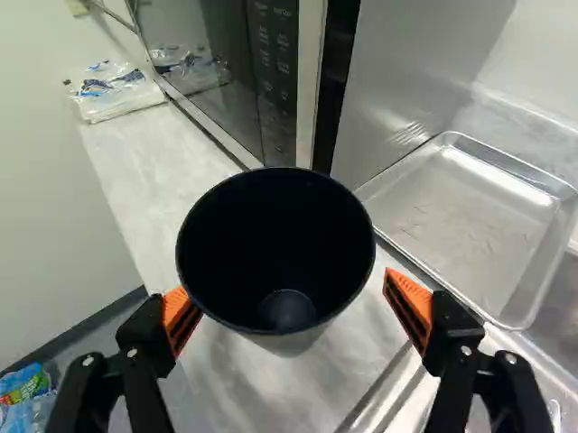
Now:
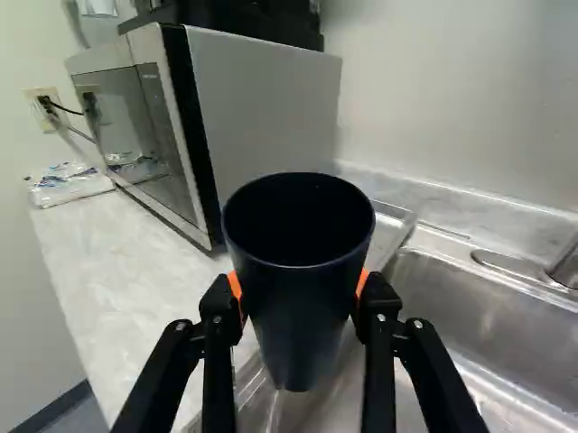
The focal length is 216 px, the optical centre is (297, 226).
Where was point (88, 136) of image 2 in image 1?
[128, 22]
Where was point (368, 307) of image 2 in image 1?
on the gripper
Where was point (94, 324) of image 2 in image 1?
hidden
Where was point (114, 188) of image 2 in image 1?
[165, 100]
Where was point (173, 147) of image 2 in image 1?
[289, 57]
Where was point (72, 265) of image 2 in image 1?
[140, 211]
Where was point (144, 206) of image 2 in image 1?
[204, 130]
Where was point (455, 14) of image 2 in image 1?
out of view
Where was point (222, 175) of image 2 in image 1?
[354, 116]
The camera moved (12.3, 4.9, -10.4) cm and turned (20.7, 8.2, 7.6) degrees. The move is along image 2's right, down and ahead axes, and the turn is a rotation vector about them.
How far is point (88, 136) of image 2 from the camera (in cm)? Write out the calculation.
In image 1: (128, 22)
Lens distortion: too large to triangulate
Depth by eye ≈ 61.4 cm
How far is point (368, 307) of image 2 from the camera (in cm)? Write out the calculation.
In image 1: it moves with the camera, so can't triangulate
Depth by eye ≈ 12.3 cm
